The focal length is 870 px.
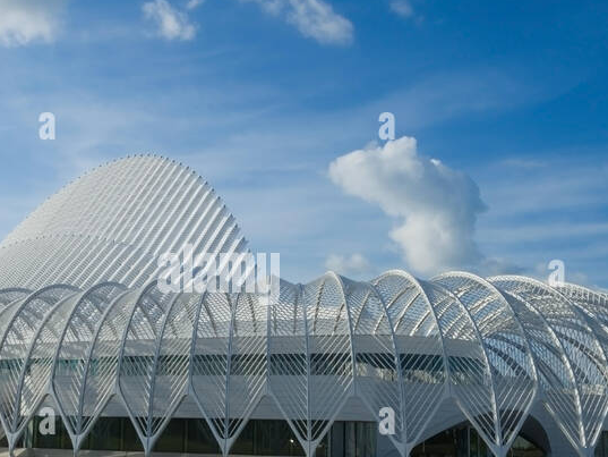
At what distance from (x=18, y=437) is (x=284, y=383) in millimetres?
15703

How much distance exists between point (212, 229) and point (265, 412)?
1215 inches

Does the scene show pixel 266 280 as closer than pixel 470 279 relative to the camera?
No

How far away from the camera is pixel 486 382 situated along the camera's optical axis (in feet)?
139

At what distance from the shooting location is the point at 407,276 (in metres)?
45.5

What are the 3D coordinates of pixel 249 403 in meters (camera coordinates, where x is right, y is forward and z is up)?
(-2.69, 42.39, -8.65)

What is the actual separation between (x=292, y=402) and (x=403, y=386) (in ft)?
17.7

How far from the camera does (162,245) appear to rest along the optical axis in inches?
2710

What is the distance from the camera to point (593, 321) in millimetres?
46363

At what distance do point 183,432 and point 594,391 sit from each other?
20741 millimetres

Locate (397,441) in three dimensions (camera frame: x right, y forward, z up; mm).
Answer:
(4433, 41029, -10121)

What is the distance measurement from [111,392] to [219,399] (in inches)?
234

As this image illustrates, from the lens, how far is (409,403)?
41884 millimetres

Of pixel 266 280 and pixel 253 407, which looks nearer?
pixel 253 407

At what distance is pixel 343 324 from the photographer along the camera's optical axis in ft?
146

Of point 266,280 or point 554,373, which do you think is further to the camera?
point 266,280

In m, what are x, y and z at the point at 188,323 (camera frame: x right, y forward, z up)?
(-6.26, 46.57, -5.18)

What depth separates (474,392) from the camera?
4203 cm

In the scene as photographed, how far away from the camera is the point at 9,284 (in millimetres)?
64190

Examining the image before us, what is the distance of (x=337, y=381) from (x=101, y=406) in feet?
40.4

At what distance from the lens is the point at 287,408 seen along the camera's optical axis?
42.2 meters
